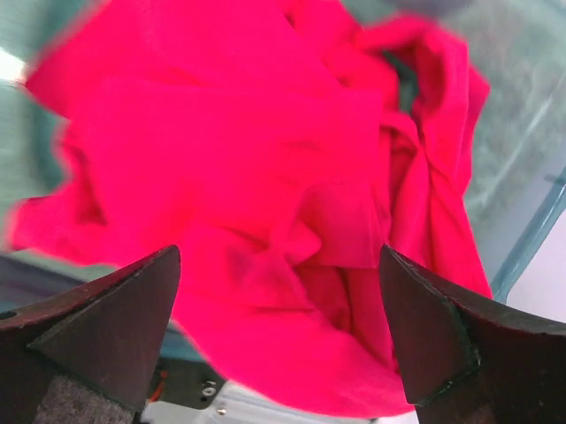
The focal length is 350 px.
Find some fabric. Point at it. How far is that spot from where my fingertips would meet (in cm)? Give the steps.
Where the fingertips would meet: pixel (277, 253), depth ≈ 14.9 cm
Fabric: pixel (236, 132), depth ≈ 19.4 cm
Ahead = object depth - fingertip depth = 19.4 - 14.9 = 4.5 cm
Right of the fingertips ≈ -2.5 cm
Down from the fingertips ≈ -6.2 cm
Distance = √(ahead² + right² + down²) = √(4.5² + (-2.5)² + (-6.2)²) = 8.1 cm
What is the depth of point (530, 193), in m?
0.324
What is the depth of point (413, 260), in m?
0.221
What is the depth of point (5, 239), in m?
0.246
